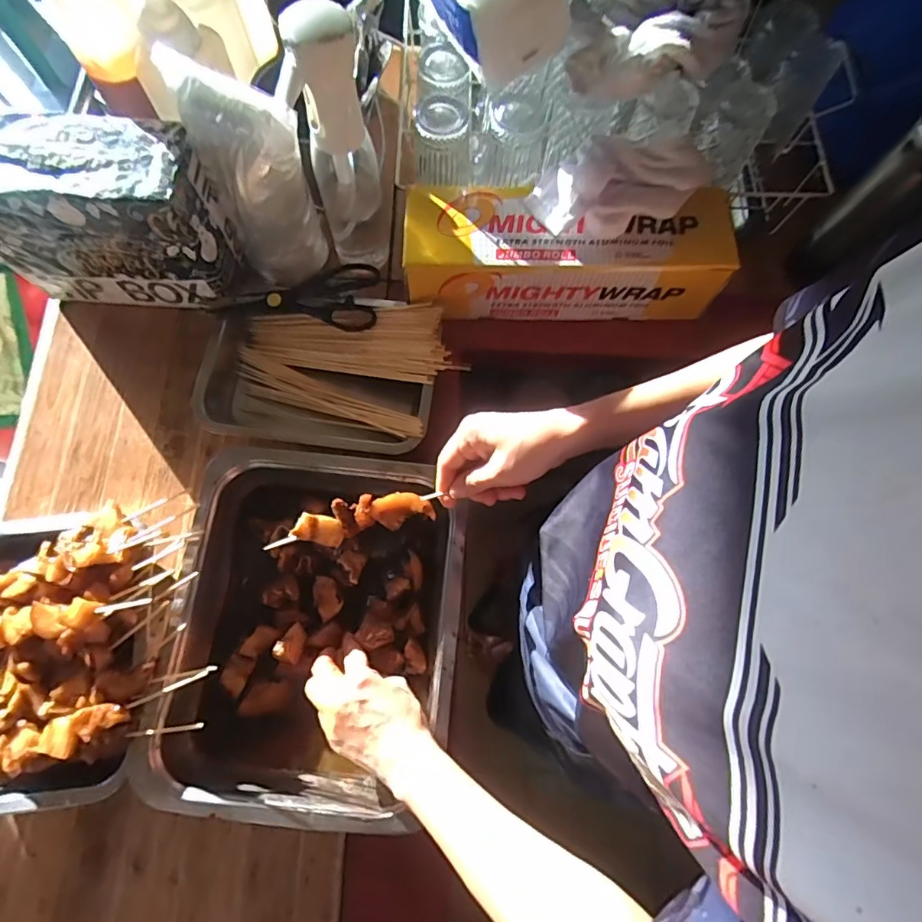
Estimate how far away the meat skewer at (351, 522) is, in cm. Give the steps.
Edges: (265, 546), (440, 495)
Actual size ≈ 16.1 cm
Size in pixels = √((440 − 265)² + (546 − 495)²) = 182 px
Focal length ≈ 520 px
Depth = focal length × actual size / size in pixels = 520 × 16.1 / 182 = 46.0 cm
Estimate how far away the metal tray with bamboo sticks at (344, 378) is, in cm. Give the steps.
Edges: (207, 351), (462, 369)
Actual size ≈ 29.7 cm
Size in pixels = √((462 − 207)² + (369 − 351)²) = 256 px
Depth = focal length × actual size / size in pixels = 520 × 29.7 / 256 = 60.3 cm
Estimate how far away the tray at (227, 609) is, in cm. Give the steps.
Edges: (302, 452), (304, 831)
Actual size ≈ 37.8 cm
Size in pixels = √((304 − 302)² + (831 − 452)²) = 379 px
Depth = focal length × actual size / size in pixels = 520 × 37.8 / 379 = 51.9 cm
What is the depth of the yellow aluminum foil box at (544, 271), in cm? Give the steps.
Edges: (402, 252), (738, 257)
Actual size ≈ 38.7 cm
Size in pixels = √((738 − 402)² + (257 − 252)²) = 336 px
Depth = focal length × actual size / size in pixels = 520 × 38.7 / 336 = 59.9 cm
